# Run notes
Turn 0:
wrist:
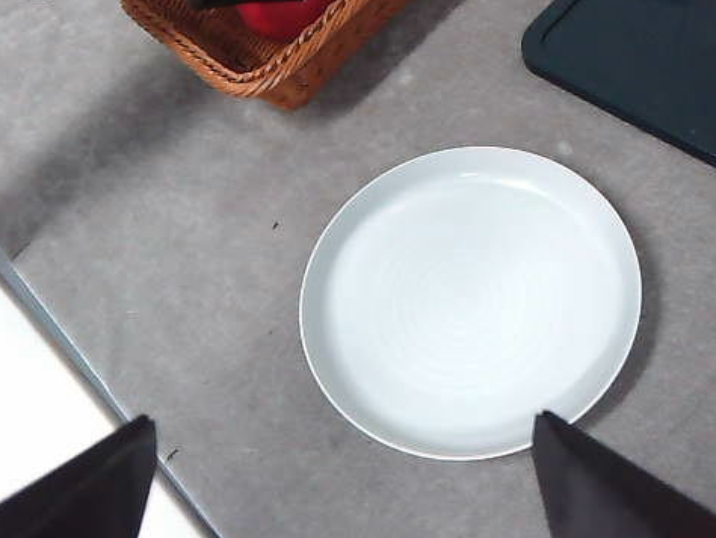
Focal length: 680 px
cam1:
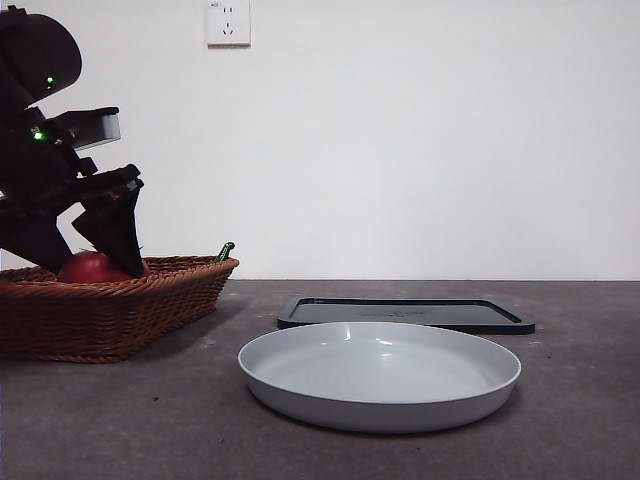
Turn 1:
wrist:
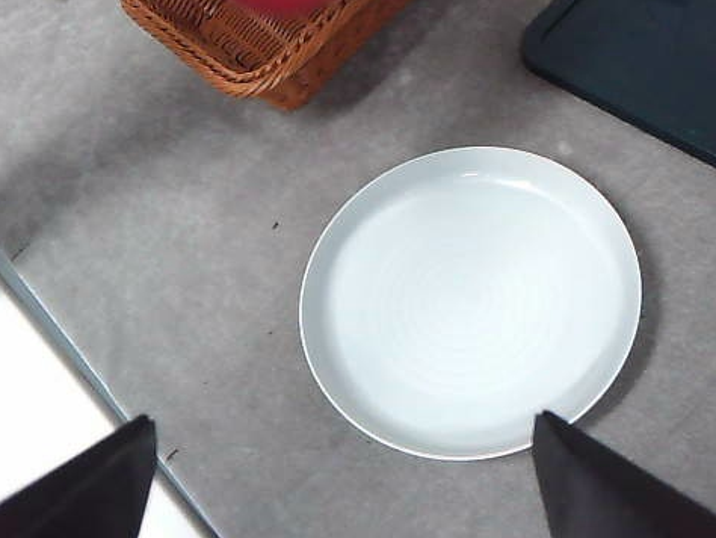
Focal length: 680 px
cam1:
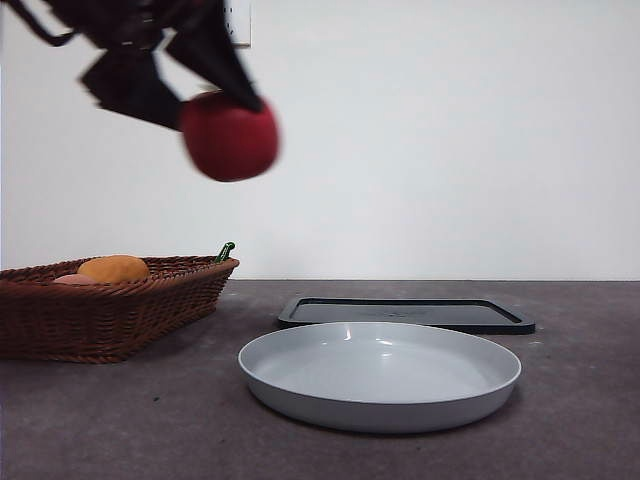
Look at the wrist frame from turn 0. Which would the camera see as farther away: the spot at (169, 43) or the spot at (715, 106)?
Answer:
spot at (169, 43)
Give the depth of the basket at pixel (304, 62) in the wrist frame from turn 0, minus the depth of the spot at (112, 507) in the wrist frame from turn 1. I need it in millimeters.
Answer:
335
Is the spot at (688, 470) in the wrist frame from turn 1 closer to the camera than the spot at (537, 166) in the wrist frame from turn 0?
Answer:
Yep.
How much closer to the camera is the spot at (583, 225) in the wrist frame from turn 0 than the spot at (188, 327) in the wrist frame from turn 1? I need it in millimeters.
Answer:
61
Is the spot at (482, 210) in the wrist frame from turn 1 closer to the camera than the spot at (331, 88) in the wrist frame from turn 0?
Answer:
Yep.
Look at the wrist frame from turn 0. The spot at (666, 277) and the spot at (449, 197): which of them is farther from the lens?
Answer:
spot at (449, 197)
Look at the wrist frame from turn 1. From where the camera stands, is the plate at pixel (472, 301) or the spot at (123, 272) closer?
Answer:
plate at pixel (472, 301)
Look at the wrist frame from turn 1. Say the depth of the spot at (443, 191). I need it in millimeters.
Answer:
422
